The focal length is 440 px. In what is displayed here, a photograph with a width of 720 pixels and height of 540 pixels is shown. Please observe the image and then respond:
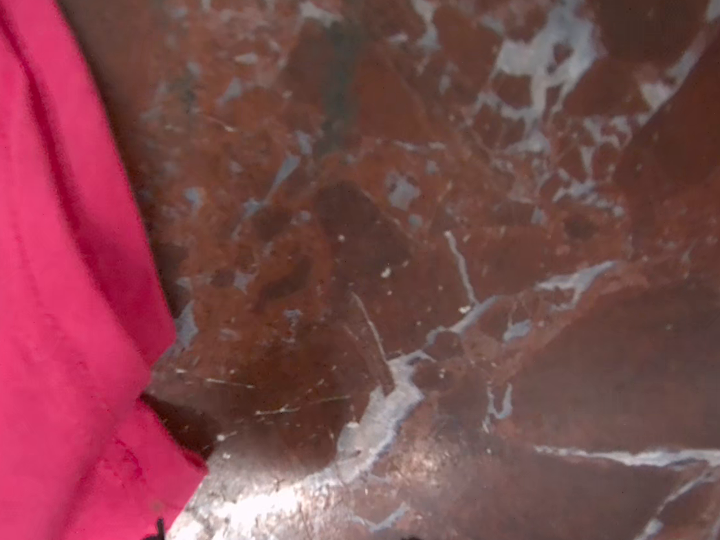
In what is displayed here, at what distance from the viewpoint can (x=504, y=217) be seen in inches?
4.97

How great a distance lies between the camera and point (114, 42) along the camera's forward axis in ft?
0.339

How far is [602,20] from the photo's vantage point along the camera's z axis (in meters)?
0.127

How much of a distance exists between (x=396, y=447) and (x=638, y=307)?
0.247 feet

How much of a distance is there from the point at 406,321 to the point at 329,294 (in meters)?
0.022

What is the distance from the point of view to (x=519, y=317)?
0.423 feet

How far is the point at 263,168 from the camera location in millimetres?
113

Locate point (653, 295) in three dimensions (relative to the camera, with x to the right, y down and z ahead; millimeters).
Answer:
(78, 7, 136)

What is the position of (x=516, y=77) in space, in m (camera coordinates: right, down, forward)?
(0.038, -0.045, 0.124)

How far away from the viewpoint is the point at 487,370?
128 mm

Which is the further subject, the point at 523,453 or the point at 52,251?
the point at 523,453

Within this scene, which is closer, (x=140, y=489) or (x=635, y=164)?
(x=140, y=489)

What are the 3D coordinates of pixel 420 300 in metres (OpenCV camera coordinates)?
(0.015, 0.008, 0.123)

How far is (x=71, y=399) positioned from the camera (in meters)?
0.105

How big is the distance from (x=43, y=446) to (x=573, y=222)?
155 millimetres

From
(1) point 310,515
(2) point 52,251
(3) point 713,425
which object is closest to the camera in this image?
(2) point 52,251

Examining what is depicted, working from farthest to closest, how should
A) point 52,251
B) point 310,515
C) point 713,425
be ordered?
point 713,425
point 310,515
point 52,251

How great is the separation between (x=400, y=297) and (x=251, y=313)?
0.134 ft

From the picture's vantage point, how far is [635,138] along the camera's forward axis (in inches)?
5.18

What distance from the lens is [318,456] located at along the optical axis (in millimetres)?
121

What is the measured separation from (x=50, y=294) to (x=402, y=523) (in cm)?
11.6

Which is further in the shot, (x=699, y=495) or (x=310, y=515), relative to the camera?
(x=699, y=495)
